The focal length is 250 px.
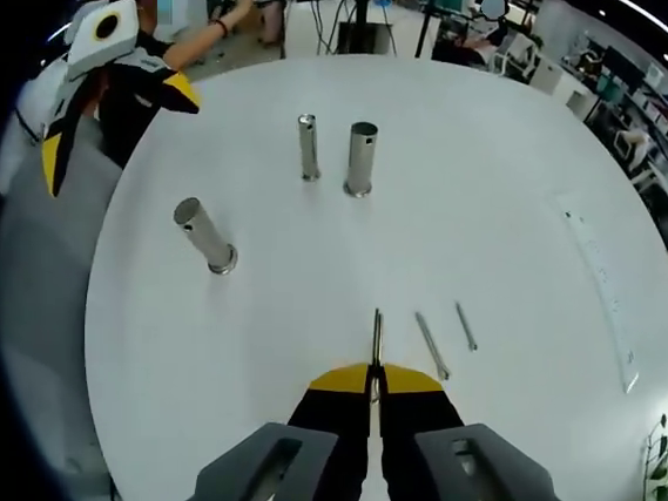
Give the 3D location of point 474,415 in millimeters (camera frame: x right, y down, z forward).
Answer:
(96, 119, 127)

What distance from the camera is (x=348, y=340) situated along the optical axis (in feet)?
0.523

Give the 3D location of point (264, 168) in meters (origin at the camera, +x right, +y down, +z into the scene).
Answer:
(-0.072, -0.083, 0.238)

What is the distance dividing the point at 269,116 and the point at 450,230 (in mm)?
262

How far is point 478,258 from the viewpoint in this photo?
18.8cm

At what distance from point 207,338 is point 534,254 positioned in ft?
0.987

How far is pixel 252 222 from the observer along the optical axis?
0.676 ft

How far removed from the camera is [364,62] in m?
0.400

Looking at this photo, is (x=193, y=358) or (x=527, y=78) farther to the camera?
(x=527, y=78)

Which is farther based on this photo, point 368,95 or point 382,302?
point 368,95

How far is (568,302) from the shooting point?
163mm

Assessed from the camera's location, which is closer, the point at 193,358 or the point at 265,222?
the point at 193,358

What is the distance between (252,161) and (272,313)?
164 millimetres

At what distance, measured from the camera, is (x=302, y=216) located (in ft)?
0.683

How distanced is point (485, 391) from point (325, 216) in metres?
0.189

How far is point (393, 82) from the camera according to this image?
0.349 m

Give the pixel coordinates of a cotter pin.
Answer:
(376, 334)

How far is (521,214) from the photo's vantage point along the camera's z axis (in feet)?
0.700
